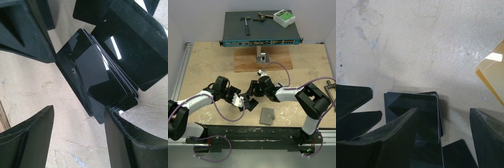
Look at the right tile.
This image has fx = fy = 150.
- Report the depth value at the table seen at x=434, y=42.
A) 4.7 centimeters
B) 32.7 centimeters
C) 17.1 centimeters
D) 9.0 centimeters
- C
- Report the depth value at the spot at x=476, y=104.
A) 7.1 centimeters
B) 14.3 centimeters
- B
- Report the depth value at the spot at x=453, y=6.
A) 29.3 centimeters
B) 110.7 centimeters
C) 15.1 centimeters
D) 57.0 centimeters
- C
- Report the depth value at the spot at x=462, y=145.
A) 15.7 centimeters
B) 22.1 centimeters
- A
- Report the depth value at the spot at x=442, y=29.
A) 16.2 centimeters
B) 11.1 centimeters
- A
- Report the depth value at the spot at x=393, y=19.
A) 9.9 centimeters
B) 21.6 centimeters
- B
